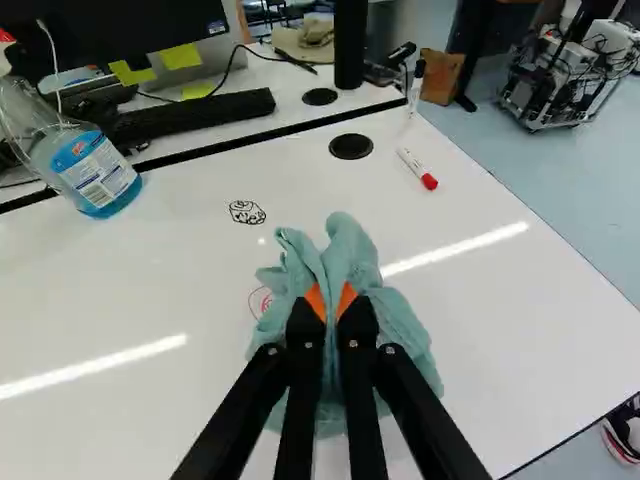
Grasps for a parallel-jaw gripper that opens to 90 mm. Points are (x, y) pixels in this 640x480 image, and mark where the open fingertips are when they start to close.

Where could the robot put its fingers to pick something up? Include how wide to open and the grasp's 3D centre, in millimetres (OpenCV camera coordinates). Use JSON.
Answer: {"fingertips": [[401, 177], [426, 160]], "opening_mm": 69, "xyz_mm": [154, -146, 425]}

